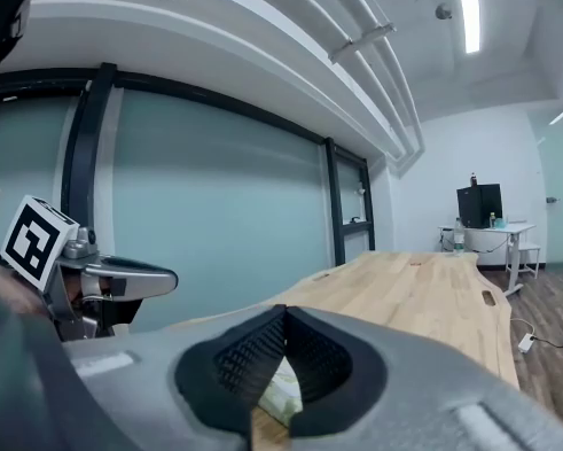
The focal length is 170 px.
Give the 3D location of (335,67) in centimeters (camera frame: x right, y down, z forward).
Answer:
(38.3, -113.7, 94.8)

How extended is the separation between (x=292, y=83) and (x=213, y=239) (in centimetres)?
96.6

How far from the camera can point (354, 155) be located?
6.201 ft

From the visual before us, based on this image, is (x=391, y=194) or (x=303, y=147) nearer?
(x=303, y=147)

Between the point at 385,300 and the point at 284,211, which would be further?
the point at 284,211

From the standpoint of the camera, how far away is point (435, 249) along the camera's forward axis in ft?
7.40

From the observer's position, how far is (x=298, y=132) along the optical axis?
4.203 feet

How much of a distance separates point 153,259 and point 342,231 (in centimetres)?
140.7

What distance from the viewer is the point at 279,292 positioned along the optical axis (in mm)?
1154

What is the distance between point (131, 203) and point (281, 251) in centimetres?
90.6

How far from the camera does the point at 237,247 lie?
96.6cm

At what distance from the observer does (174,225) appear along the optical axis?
74.9cm

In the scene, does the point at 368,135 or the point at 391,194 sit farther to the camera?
the point at 391,194

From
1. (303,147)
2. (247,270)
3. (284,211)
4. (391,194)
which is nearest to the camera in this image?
(247,270)

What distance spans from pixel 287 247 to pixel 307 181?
57.2cm

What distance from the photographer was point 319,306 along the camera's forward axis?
53.1 cm

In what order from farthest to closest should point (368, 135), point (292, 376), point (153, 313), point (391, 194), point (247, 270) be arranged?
point (391, 194)
point (368, 135)
point (247, 270)
point (153, 313)
point (292, 376)

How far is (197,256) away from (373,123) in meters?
2.04

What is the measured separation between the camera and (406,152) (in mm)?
2359

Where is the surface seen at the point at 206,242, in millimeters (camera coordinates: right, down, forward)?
(-382, 89, 850)

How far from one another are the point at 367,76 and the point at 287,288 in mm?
1628

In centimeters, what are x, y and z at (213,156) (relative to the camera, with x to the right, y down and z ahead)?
(-37.3, -37.7, 88.3)

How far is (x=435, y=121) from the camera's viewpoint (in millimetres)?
2009
